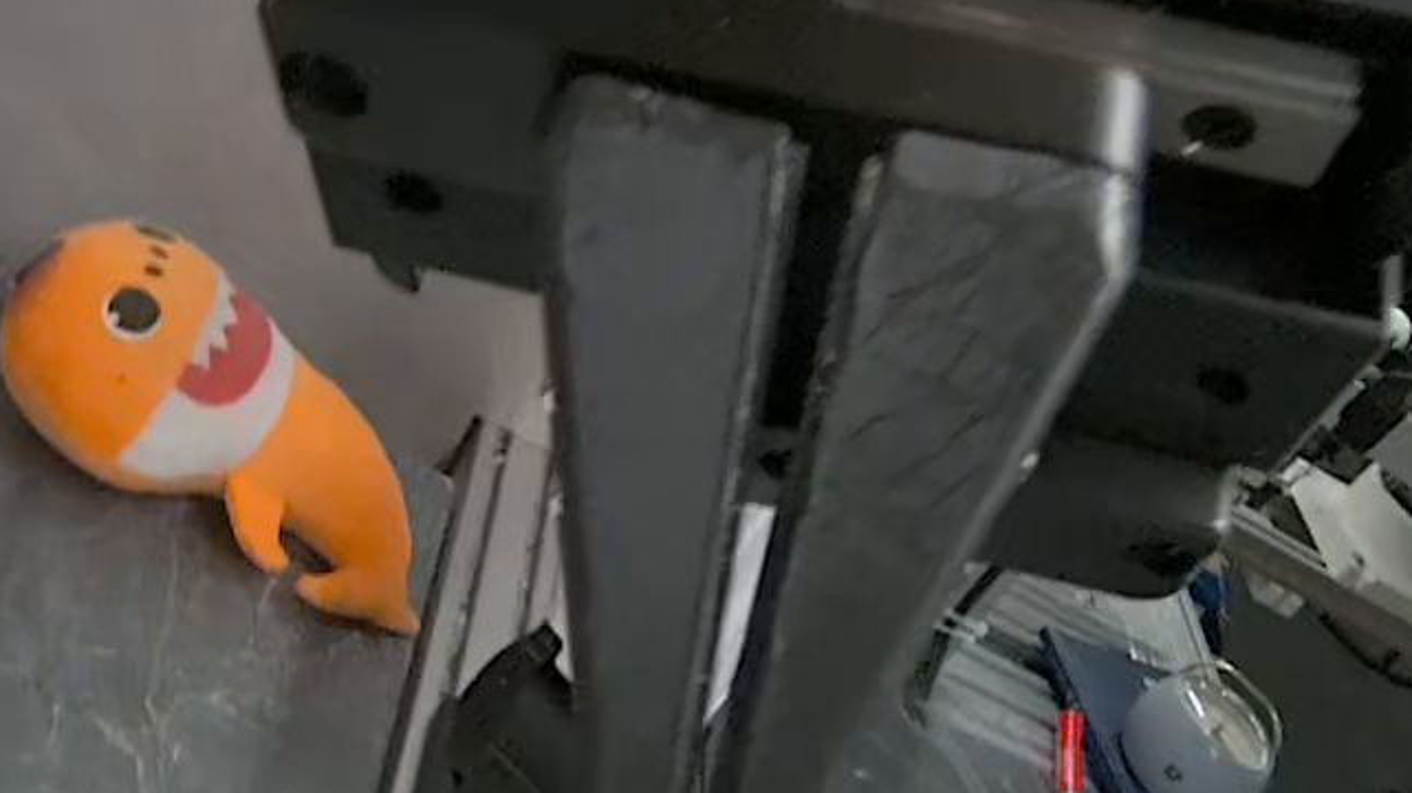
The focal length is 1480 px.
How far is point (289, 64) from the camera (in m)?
0.13
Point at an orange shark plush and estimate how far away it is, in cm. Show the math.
Pixel: (155, 375)
Edges: (35, 259), (417, 625)
Span in pixels = sqrt((417 - 35)^2 + (625 - 259)^2) = 529 px
Actual span: about 22.8 cm
Distance from the camera = focal length * actual span / span in pixels = 1480 * 22.8 / 529 = 63.8 cm
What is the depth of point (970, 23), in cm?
12.3
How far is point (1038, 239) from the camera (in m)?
0.11
